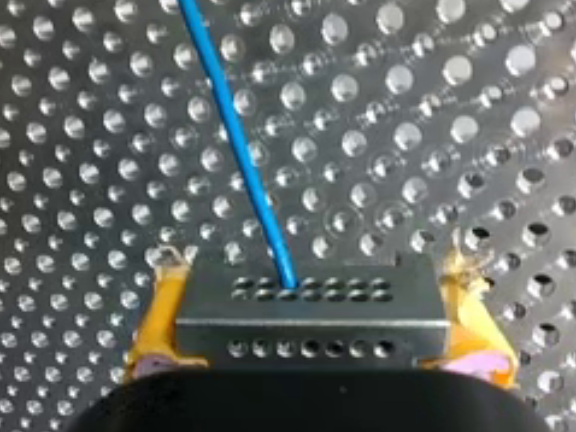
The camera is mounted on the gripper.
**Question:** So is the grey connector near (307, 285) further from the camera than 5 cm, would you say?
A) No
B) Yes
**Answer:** B)

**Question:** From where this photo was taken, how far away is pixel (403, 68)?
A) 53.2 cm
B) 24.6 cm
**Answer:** B)

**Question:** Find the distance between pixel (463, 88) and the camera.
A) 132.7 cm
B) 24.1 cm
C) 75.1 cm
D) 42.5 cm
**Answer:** B)

